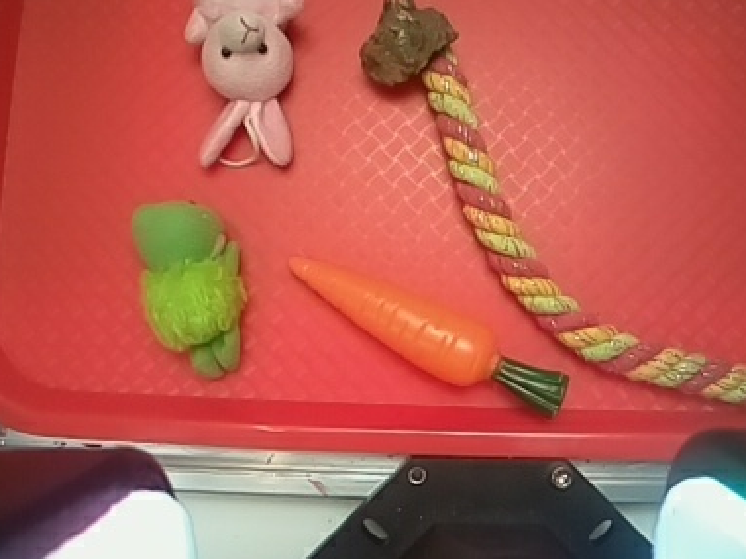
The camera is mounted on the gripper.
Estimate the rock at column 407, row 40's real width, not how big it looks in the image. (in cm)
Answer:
Something like 4.0 centimeters.
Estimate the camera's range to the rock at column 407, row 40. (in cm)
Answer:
About 28.4 centimeters.
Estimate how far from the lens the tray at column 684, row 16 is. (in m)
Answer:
I'd estimate 0.315 meters.
